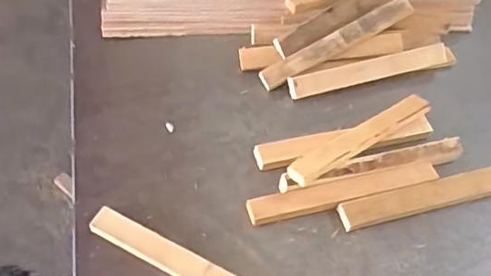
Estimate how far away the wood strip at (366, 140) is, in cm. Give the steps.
Opposite edges: (290, 178), (426, 100)
True size ≈ 23.4 cm
Size in the image = √((426 - 290)² + (178 - 100)²) = 157 px
Focal length ≈ 560 px
Distance from the camera = focal length · true size / size in the image = 560 · 23.4 / 157 = 83.5 cm
